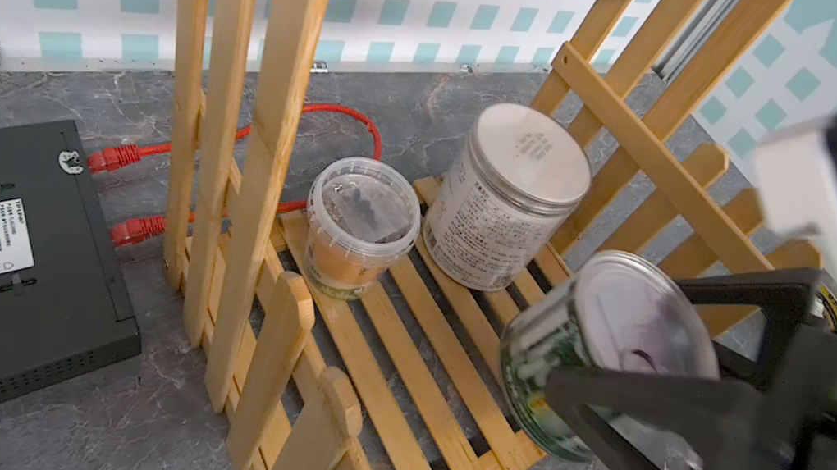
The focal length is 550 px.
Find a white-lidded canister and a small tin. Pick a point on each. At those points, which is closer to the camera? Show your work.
White-lidded canister: pixel (515, 184), depth ≈ 33.6 cm
Small tin: pixel (619, 317), depth ≈ 23.2 cm
Comparison: 23.2 < 33.6
Answer: small tin
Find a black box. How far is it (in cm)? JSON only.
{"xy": [17, 314], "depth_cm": 28.4}
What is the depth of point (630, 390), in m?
0.202
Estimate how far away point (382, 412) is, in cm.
32.8
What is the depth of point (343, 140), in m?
0.483
